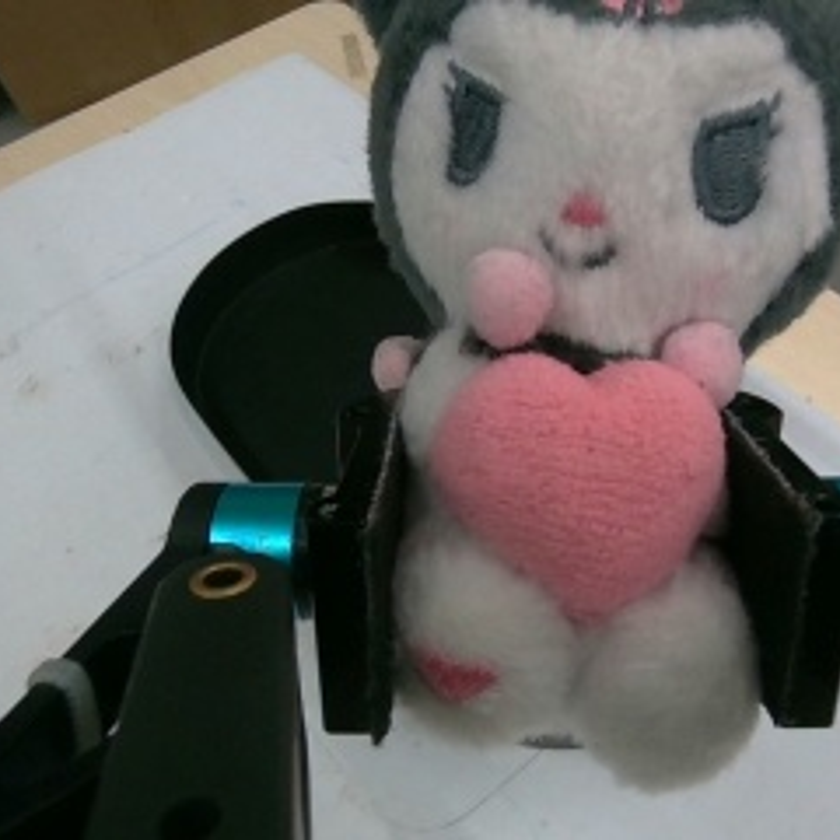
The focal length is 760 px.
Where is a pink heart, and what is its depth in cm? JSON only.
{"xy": [579, 460], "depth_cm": 5.8}
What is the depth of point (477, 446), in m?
0.06
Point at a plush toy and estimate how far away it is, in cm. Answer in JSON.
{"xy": [617, 141], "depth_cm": 6.1}
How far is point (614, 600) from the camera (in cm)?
6.4
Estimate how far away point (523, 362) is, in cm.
6.2
